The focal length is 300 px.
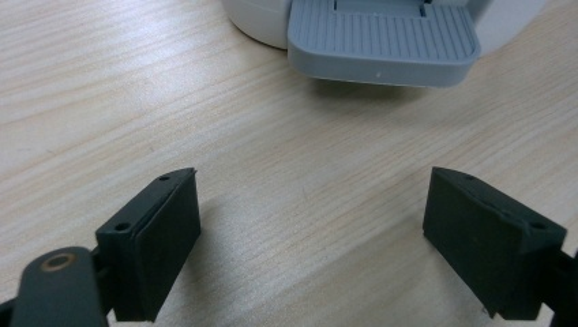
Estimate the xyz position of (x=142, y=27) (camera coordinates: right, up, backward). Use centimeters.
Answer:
(-7.9, 7.4, -15.9)

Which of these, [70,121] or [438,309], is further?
[70,121]

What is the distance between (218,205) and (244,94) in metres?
0.055

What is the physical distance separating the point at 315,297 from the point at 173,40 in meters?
0.142

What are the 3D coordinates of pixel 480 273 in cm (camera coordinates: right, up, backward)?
(4.8, -2.7, -7.3)

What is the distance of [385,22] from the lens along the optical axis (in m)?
0.108

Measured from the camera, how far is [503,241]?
6.6cm

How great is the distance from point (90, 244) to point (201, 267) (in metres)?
0.041

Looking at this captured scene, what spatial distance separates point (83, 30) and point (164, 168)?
0.329 feet

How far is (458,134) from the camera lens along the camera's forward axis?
0.132 meters

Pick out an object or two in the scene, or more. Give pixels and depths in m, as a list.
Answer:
- ribbed pedal [383,37]: 0.104 m

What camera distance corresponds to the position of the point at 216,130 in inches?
5.10

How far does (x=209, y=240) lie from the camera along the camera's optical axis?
0.352ft

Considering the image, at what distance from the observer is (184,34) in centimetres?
15.7

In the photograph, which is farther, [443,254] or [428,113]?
[428,113]

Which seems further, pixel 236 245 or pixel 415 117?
pixel 415 117

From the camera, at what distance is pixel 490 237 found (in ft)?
0.227

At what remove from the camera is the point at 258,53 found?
0.152m
